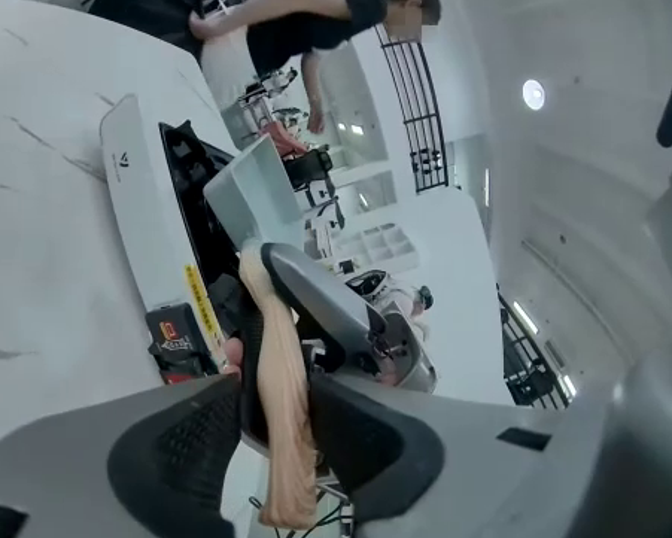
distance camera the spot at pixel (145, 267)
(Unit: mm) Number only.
150

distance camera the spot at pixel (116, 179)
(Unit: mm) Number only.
130

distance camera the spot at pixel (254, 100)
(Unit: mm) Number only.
3601

